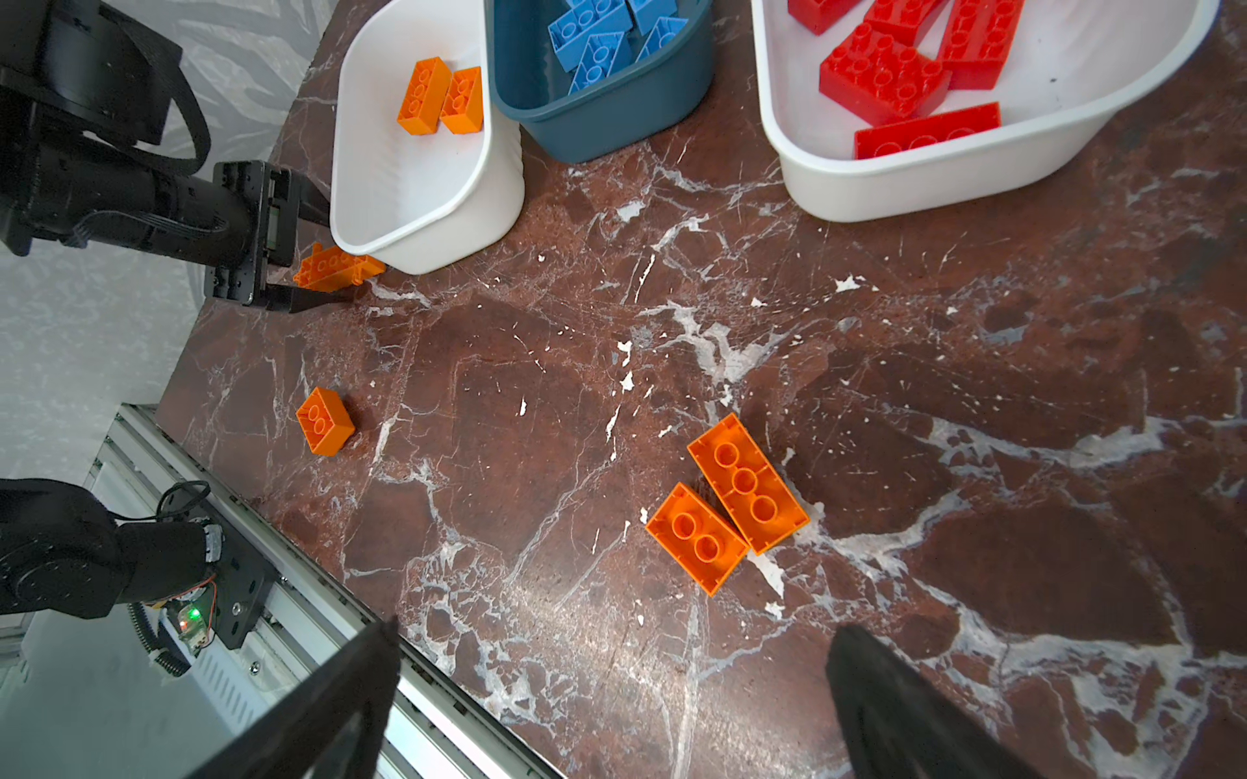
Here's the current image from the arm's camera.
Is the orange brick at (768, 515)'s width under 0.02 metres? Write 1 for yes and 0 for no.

0

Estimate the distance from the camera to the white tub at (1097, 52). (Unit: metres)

around 0.218 metres

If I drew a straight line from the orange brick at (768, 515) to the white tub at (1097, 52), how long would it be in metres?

around 0.269 metres

